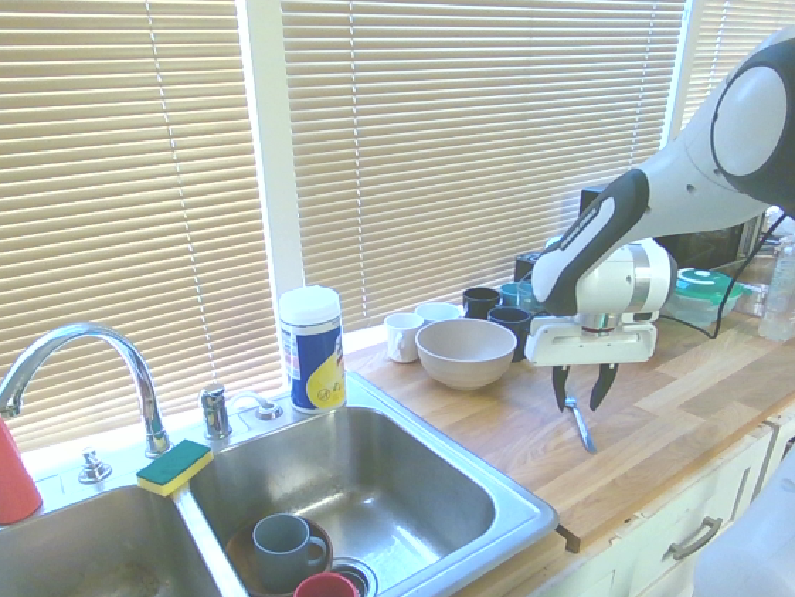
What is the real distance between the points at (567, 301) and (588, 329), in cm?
16.8
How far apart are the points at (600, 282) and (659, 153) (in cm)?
19.0
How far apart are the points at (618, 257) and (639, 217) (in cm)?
15.4
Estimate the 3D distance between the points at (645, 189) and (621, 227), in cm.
4.5
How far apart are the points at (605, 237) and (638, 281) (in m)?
0.136
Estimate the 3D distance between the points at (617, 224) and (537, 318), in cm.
29.6
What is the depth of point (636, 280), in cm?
71.1
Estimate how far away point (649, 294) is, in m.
0.716
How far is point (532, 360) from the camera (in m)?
0.891
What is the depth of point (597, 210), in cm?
62.5
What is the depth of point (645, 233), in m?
0.589
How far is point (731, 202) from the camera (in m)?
0.515
